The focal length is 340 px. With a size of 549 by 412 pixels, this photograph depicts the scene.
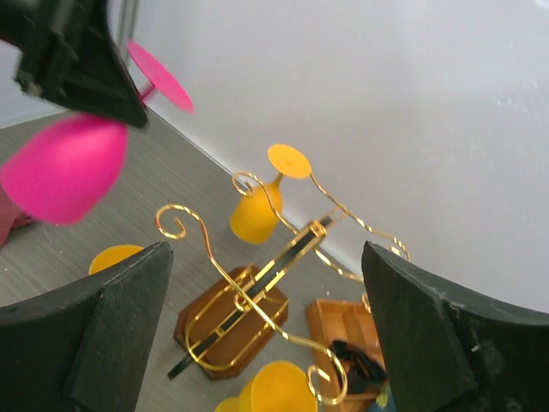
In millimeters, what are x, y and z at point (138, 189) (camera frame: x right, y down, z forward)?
(-271, -43, 694)

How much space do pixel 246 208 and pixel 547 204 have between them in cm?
52.0

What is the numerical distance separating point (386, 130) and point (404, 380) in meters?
0.609

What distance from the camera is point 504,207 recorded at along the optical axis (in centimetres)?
61.1

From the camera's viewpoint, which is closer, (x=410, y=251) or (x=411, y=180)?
(x=411, y=180)

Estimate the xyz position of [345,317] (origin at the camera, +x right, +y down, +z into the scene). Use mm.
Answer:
(154, 220, 688)

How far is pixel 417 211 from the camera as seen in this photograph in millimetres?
694

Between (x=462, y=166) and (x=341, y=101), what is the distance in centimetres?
25.5

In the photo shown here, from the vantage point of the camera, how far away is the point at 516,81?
0.519m

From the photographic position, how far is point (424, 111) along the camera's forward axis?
60.1 cm

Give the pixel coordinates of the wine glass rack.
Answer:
(258, 300)

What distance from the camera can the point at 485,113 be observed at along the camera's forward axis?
0.559m

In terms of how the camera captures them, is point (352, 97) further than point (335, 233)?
No

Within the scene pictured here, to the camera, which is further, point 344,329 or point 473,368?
point 344,329

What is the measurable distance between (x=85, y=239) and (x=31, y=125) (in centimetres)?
30.2

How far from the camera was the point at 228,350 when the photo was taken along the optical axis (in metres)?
0.540

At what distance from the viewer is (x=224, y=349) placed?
0.538 metres

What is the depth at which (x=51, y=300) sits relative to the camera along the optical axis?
0.270ft
